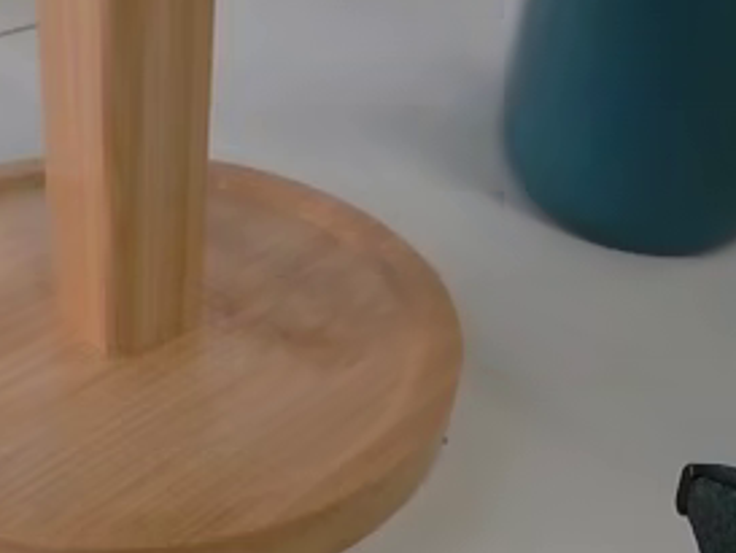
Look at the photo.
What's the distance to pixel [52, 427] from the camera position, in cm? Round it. around 18 centimetres
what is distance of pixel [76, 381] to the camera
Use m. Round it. around 0.19 metres
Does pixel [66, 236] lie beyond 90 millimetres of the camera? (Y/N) Y
